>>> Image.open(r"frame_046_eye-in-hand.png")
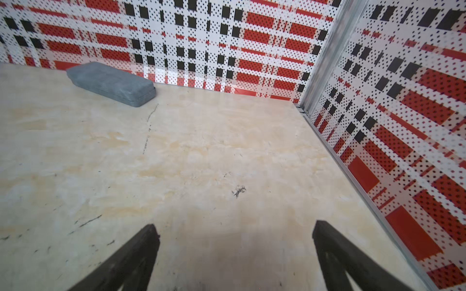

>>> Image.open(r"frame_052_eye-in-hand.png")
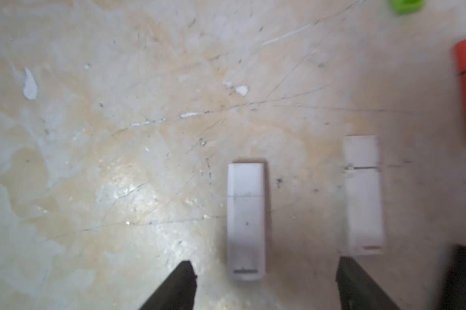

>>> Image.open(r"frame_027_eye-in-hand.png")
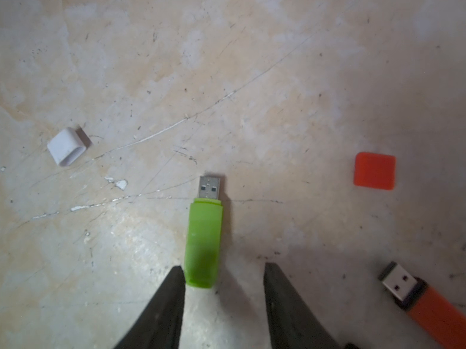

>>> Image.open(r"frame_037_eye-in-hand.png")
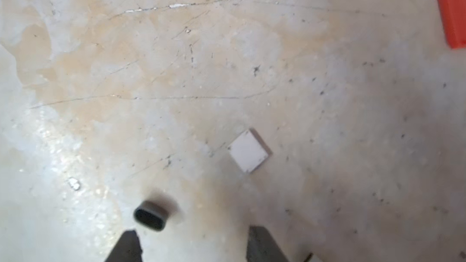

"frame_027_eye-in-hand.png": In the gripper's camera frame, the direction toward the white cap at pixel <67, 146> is up.
